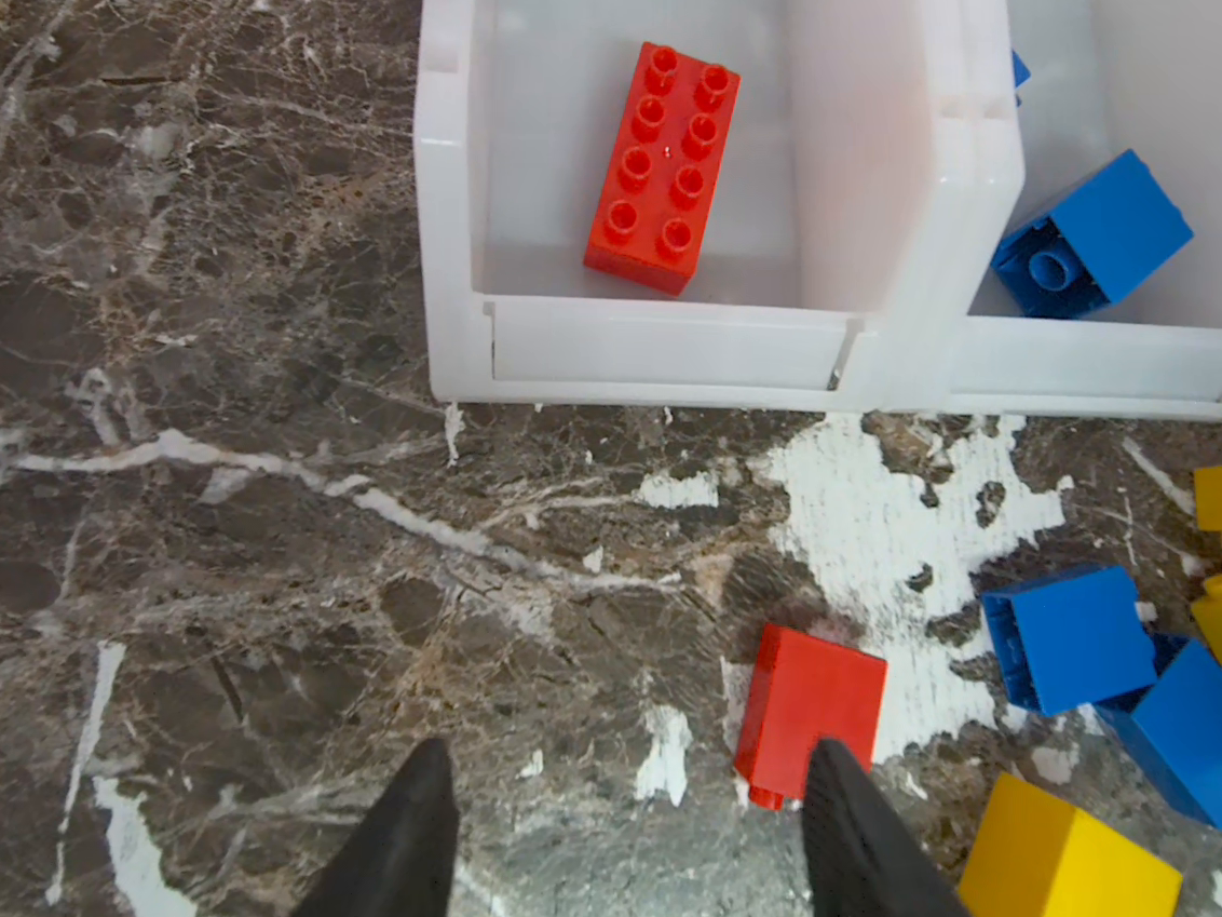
**If the image were displayed upside down on a monitor, which of the red lego at (663, 162) or the blue brick at (1066, 630) would a viewer see further down the screen? Format: JSON**
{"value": "the red lego"}

**To swap the places of the blue brick at (1066, 630) and the red lego at (663, 162), which way in the image must the red lego at (663, 162) move, right or left? Format: JSON**
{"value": "right"}

**Suppose the frame gets spun around a half turn. Would the red lego at (663, 162) then be to the left or right of the blue brick at (1066, 630)? Format: JSON**
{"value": "right"}

